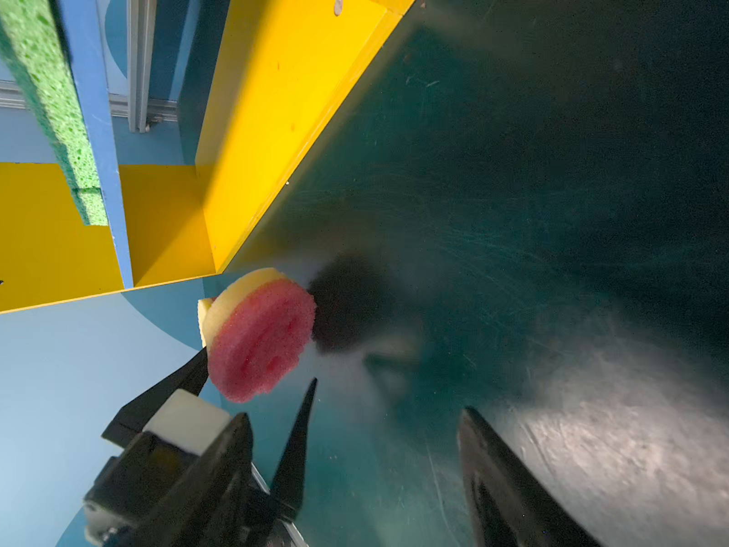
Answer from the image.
How far is point (253, 119) from where the picture was taken (cm)? Tell me briefly.

Maybe 30.5cm.

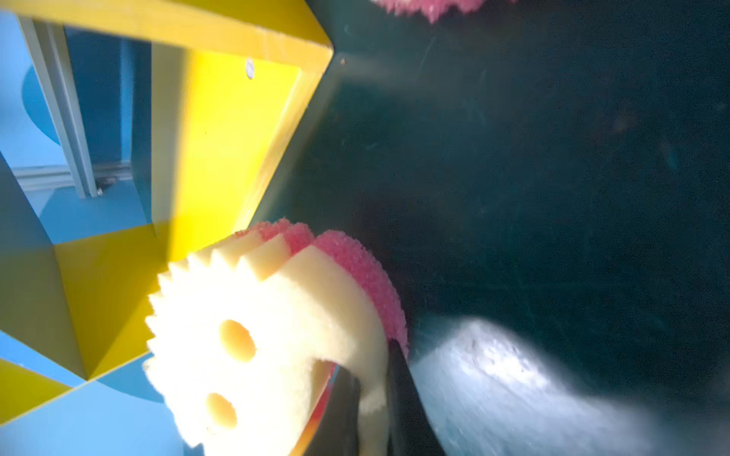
How far is point (138, 301) from where the picture was taken (cm)? Tell me briefly.

Maybe 40.8cm.

